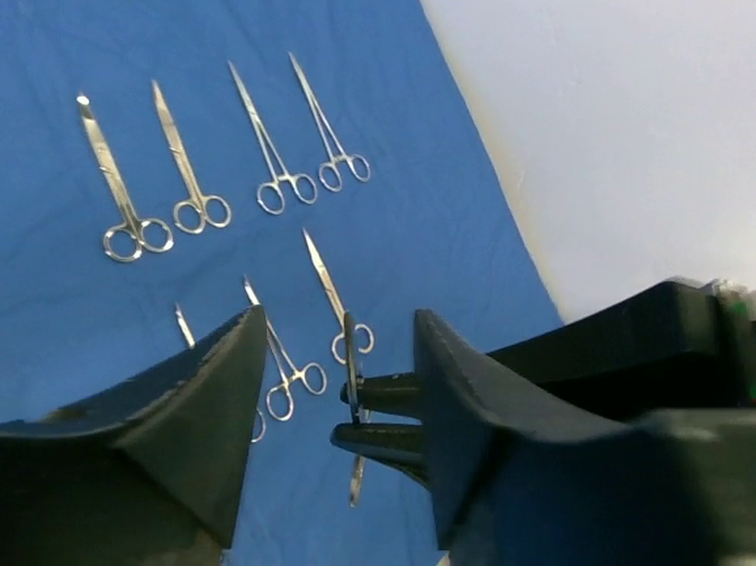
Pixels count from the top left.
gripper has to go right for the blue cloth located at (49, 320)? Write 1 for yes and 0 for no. 0
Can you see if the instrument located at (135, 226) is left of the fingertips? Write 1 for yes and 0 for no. 1
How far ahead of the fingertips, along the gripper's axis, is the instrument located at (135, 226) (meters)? It's 0.183 meters.
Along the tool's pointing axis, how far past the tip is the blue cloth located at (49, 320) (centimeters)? Close to 9.7 centimeters.
